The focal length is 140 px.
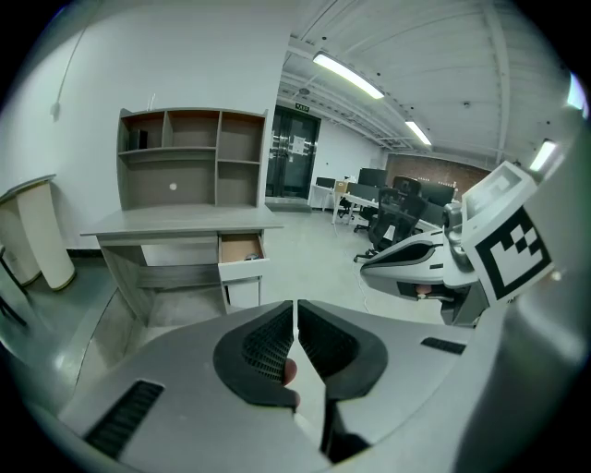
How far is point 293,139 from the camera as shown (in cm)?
322.3

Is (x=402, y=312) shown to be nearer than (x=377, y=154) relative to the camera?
Yes

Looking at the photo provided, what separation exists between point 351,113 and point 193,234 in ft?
14.059

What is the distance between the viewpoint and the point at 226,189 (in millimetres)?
839

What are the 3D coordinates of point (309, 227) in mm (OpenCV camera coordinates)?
(305, -136, 2705)

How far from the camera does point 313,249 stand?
1924 millimetres

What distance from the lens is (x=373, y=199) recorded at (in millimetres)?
2143

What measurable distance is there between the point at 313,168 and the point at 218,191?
3.422m

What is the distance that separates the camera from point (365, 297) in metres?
1.177

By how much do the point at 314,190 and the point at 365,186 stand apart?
1818 mm

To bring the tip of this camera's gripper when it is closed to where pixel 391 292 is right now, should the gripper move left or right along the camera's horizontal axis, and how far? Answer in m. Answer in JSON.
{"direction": "right", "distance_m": 0.098}

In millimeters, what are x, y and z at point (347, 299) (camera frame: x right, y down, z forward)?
(478, 584, 1139)

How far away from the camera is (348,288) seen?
4.179 feet

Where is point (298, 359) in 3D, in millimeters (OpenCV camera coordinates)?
(26, 721, 644)

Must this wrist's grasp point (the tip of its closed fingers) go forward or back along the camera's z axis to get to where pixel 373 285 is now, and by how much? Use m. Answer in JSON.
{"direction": "forward", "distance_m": 0.039}

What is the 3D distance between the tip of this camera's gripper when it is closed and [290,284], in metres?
1.213

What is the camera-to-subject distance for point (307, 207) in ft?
12.324

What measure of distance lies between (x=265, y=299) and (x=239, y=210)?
72.7 cm

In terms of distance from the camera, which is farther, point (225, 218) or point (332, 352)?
point (225, 218)

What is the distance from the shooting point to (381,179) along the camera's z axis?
6.752ft

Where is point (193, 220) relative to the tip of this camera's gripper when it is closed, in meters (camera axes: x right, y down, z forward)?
(-0.445, -0.116, 0.419)

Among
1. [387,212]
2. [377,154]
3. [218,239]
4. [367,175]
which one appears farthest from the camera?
[377,154]

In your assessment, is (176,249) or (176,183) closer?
(176,183)

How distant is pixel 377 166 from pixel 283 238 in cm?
471.3

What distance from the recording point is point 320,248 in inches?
78.88

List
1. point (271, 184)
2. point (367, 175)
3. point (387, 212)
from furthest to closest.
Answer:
1. point (271, 184)
2. point (367, 175)
3. point (387, 212)

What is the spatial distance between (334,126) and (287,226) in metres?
3.324
